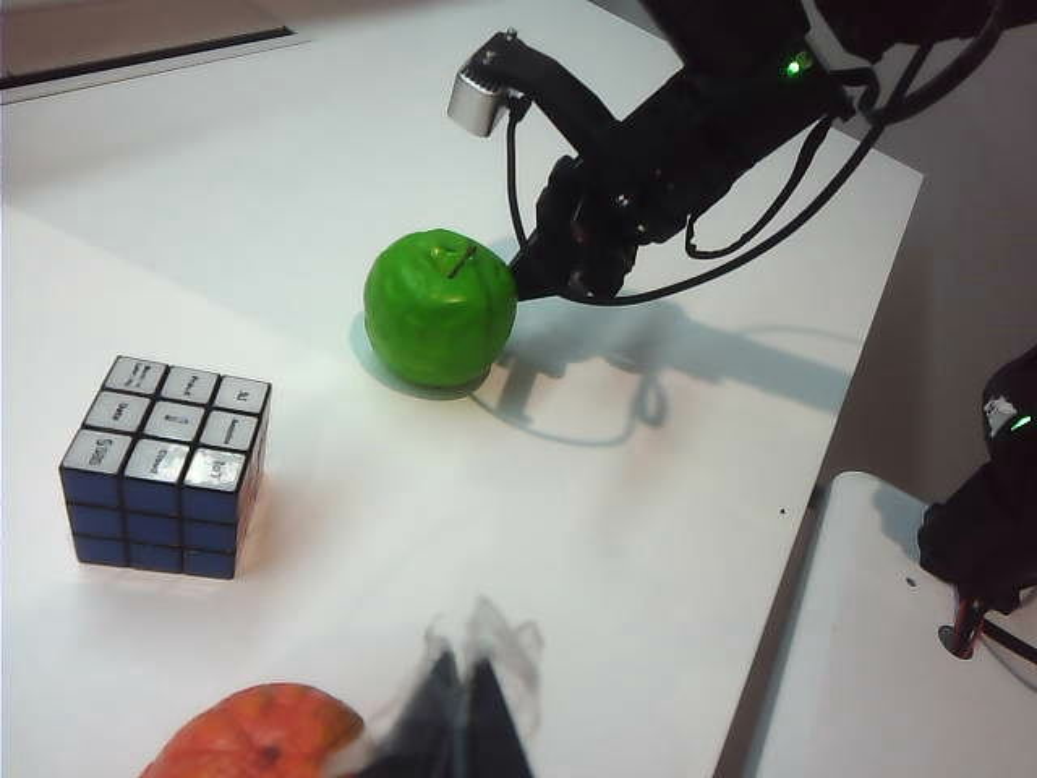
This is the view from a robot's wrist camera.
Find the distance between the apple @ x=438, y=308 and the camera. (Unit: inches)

The apple @ x=438, y=308 sits about 14.0 inches away.

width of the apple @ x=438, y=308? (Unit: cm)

Somewhere near 7.8 centimetres.

